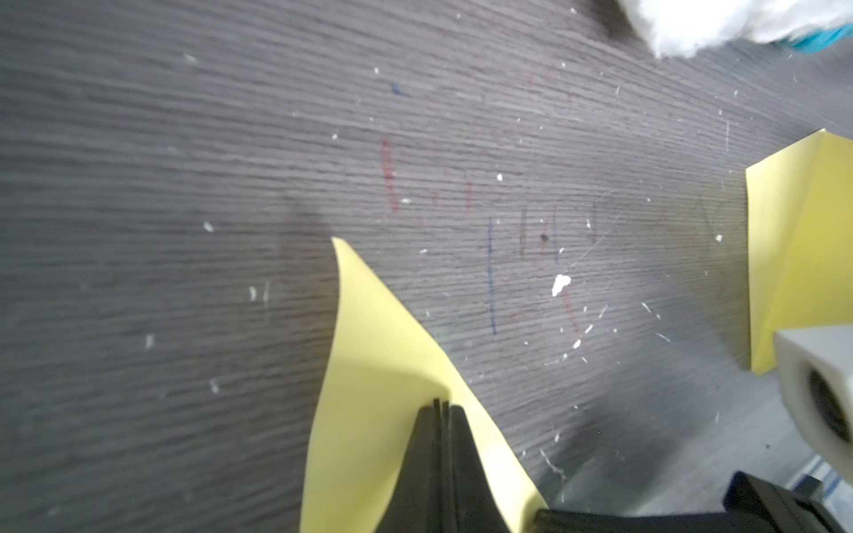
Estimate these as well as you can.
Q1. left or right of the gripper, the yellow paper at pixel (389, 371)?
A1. The yellow paper at pixel (389, 371)? left.

